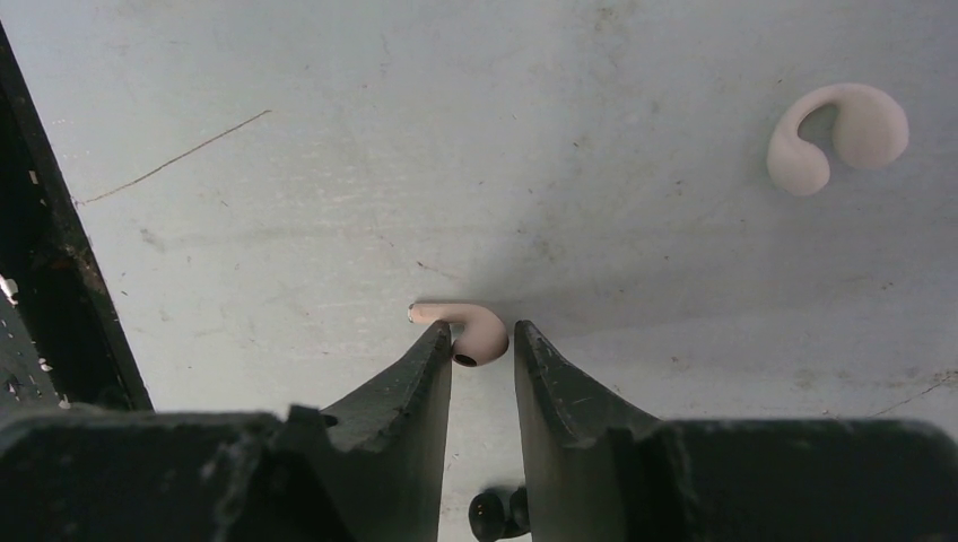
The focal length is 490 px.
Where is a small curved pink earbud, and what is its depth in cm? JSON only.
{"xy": [475, 330], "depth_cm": 14.8}
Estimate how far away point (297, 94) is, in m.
0.131
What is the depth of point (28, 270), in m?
0.168
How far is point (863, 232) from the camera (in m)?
0.128
